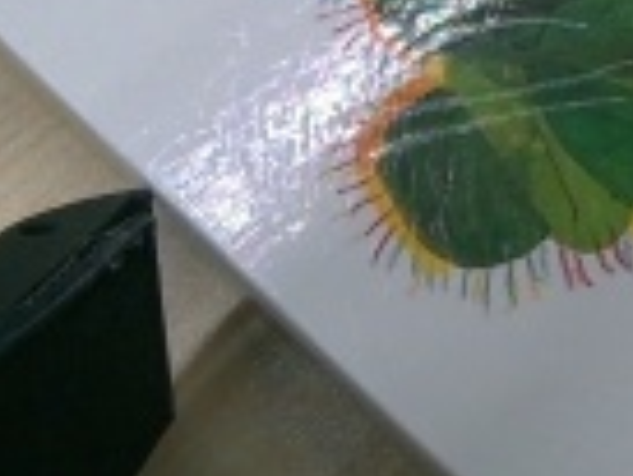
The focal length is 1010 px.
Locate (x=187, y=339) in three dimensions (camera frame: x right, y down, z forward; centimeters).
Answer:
(-1.3, 1.0, 10.9)

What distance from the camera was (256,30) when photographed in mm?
95

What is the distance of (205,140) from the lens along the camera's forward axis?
0.092m

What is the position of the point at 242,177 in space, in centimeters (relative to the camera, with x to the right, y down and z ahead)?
(-0.6, -0.5, 9.0)

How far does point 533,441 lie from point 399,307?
0.015 metres

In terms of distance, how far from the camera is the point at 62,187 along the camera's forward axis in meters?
0.118

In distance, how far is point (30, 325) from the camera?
0.236 ft

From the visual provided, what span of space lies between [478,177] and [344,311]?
0.64 inches

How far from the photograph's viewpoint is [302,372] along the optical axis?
10.5cm

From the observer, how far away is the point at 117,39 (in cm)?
9.7

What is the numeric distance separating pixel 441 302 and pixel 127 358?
25 mm

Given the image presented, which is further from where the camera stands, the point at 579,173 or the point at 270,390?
the point at 270,390

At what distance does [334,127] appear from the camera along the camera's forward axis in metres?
0.090

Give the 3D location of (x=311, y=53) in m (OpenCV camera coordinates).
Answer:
(0.000, -0.017, 0.093)

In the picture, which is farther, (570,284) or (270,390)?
(270,390)

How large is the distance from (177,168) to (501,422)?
0.036 metres

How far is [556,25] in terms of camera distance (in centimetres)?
9.0

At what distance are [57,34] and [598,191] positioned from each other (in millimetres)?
52

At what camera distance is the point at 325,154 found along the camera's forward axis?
89mm
